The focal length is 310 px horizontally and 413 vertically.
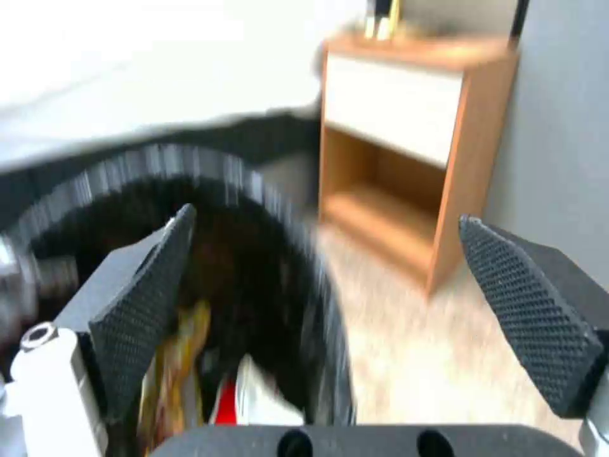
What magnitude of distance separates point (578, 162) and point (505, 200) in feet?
0.569

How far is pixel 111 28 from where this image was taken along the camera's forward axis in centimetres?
50.5

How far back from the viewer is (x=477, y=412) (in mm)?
549

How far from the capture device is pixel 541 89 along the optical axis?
29.31 inches

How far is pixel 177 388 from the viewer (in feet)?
1.067

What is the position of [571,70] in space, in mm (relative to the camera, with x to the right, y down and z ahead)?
(606, -269, 695)

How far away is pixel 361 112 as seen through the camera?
771mm

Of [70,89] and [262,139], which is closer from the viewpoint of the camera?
[70,89]

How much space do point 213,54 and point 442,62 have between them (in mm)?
470

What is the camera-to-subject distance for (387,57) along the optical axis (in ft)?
2.233

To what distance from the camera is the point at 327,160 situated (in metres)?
0.931

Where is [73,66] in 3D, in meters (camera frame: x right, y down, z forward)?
(-0.371, -0.194, 0.489)

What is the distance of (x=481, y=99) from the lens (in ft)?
2.153

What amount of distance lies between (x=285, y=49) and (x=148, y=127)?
0.354 metres

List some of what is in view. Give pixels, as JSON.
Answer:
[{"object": "bin", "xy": [190, 168]}]

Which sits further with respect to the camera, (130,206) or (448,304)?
(448,304)

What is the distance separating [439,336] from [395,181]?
0.493m

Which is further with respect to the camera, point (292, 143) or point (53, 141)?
point (292, 143)
